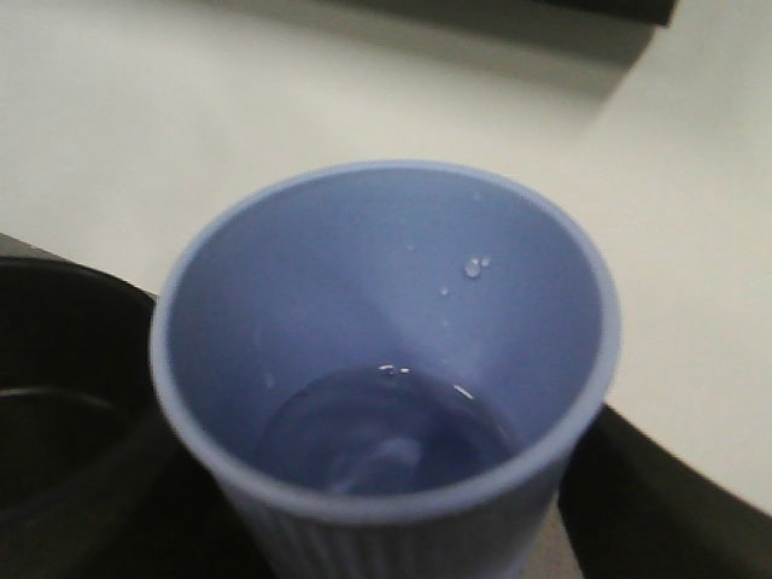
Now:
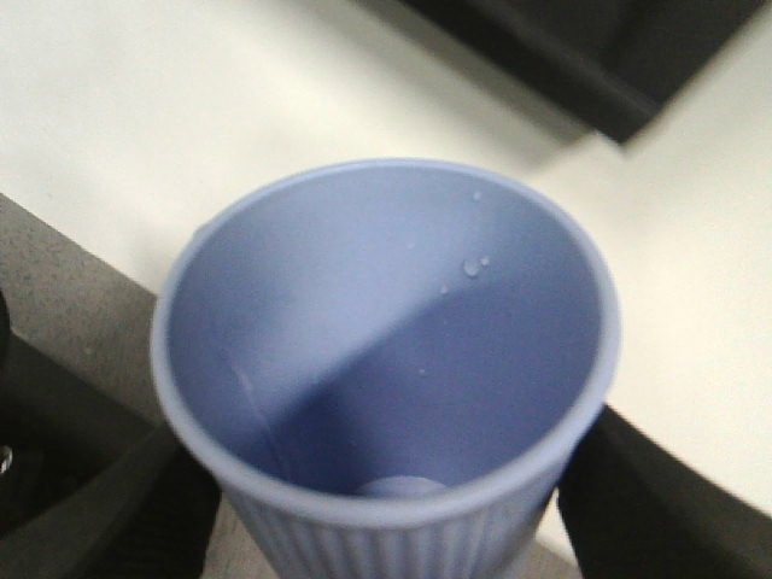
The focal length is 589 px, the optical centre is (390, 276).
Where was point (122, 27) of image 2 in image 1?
[222, 126]
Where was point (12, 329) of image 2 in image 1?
hidden
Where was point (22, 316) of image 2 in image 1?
hidden
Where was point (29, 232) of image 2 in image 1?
hidden
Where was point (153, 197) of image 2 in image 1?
hidden
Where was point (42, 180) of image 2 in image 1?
hidden
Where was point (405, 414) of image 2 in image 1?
hidden
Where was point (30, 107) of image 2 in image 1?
[170, 219]
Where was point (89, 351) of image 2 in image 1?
hidden
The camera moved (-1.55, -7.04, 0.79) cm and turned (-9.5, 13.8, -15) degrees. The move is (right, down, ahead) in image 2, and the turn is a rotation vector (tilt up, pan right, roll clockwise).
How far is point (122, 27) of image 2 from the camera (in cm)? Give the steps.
Match in image 1: (222, 126)
Lens distortion: small
Corrected for the turn = (222, 126) rotated by (9.5, -13.8, 15) degrees = (106, -72)
Parallax in y = -72 - 27 = -99 px
Pixels from centre = -72 - 276 = -348 px
Depth = (focal length × move down - pixels from centre × move ahead) / parallax = (589 × (-7.04) - (-348) × 0.79) / (-99) = (-4146.56 - (-274.92)) / (-99) = -3871.64 / (-99) = 39.1 cm
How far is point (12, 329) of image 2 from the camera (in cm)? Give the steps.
Match in image 1: hidden, so can't triangulate
Depth by eye ≈ 39.8 cm
